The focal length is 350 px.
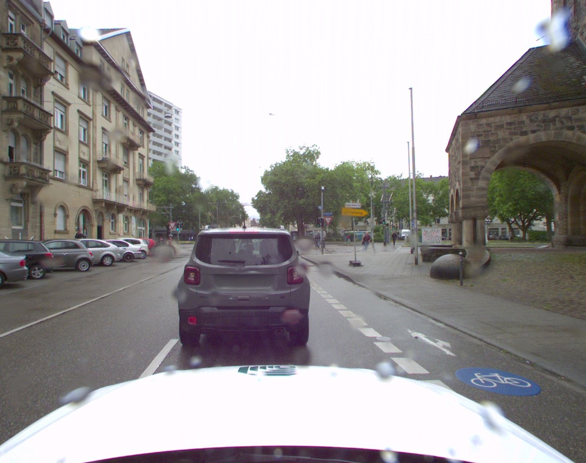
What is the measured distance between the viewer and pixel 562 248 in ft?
62.4

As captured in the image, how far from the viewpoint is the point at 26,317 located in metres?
6.55

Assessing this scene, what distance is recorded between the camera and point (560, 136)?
1586 cm

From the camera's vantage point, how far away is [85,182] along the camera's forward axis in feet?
92.8

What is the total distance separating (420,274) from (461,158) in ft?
24.9

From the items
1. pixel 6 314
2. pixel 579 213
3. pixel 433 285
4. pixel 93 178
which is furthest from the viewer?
pixel 93 178

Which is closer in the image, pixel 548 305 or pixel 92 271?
pixel 548 305

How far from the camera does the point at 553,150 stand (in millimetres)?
18172

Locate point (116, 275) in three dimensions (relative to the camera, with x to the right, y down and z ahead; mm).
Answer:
(-7677, 1871, 14505)

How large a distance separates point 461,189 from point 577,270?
667cm

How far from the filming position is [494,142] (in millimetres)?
16608

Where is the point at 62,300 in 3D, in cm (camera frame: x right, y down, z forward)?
(-600, 177, 857)

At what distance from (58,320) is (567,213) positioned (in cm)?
2371

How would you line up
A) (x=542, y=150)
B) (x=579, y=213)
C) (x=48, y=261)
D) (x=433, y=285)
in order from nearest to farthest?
(x=433, y=285), (x=48, y=261), (x=542, y=150), (x=579, y=213)

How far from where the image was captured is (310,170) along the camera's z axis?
74226mm

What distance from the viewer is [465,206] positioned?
1696cm

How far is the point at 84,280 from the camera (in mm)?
12821

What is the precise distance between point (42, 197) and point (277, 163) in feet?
194

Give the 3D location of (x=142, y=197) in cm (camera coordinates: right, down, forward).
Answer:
(-1922, -425, 4266)

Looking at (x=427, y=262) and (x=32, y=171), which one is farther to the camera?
(x=32, y=171)

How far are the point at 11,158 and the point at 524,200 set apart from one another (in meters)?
67.5

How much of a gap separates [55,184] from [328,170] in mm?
54516

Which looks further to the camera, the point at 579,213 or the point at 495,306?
the point at 579,213
